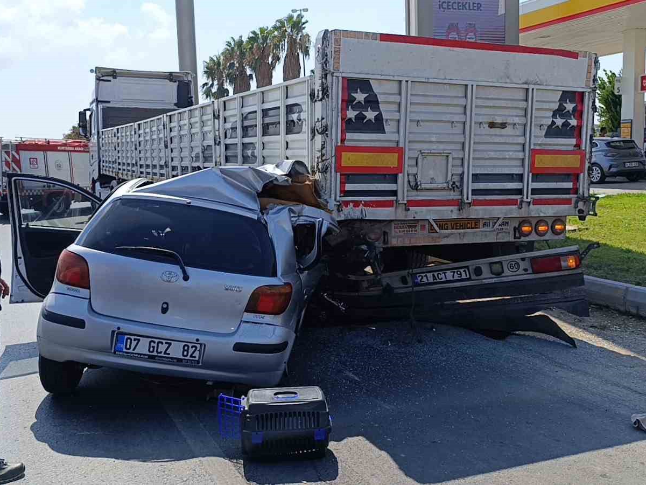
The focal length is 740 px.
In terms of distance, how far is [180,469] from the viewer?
3.97m

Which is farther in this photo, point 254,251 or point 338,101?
point 338,101

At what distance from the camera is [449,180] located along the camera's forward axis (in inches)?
252

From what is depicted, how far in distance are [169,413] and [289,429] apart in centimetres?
115

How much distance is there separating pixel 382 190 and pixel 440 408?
1989 mm

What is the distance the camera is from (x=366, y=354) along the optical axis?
20.4 feet

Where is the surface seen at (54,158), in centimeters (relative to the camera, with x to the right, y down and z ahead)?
(-757, -238, 2078)

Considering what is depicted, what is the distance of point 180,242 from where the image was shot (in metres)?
4.77

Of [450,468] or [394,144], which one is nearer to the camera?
[450,468]

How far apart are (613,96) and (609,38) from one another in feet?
26.3

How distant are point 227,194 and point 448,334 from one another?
2.74 metres

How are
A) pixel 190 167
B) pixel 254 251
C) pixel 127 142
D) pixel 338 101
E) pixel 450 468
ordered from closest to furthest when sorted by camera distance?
pixel 450 468 < pixel 254 251 < pixel 338 101 < pixel 190 167 < pixel 127 142

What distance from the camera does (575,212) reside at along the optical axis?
6.95 m

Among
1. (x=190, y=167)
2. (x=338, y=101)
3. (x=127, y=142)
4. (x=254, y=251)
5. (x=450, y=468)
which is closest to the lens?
(x=450, y=468)

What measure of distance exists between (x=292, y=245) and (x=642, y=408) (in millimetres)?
2562

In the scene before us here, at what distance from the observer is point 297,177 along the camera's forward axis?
5907mm

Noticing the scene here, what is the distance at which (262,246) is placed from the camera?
15.9 ft

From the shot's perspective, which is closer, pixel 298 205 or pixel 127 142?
pixel 298 205

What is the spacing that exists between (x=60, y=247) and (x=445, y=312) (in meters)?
3.37

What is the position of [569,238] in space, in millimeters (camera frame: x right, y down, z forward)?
(3872, -55, 11793)

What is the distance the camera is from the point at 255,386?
471cm

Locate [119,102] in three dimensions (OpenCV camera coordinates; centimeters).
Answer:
(-471, -324, 1712)

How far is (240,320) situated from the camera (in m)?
4.61
